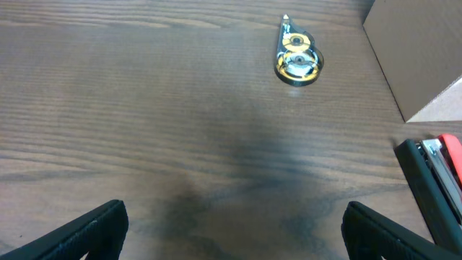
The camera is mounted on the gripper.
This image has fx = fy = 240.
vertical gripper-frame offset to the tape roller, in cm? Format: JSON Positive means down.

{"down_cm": -3.0}

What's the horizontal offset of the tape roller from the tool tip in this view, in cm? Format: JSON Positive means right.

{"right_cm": 6.4}

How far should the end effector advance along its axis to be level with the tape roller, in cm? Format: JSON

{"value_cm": 16.2}

